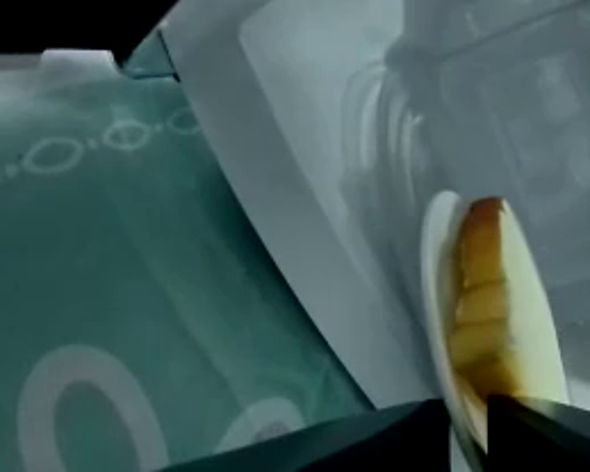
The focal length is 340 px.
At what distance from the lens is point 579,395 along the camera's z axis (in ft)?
0.564

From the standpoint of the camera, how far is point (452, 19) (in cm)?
22.5

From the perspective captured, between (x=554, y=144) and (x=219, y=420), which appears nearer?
(x=219, y=420)

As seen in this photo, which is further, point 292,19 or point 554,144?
point 554,144

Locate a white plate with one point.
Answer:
(436, 308)

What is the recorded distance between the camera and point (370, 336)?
11.4 cm

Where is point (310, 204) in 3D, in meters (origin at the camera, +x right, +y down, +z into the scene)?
(0.004, -0.009, 0.105)

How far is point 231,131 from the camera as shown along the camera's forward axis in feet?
0.357

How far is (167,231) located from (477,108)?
267mm

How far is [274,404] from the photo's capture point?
0.115 meters

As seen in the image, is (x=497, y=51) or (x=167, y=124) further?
(x=497, y=51)

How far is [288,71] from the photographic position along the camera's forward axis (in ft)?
0.326

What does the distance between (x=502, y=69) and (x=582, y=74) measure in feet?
0.239

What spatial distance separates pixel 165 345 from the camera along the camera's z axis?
0.099 m

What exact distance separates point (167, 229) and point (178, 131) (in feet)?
0.113

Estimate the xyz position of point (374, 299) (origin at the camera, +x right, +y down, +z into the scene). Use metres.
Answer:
(0.024, 0.021, 0.109)

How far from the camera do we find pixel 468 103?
264 mm

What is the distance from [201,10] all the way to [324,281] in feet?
0.286
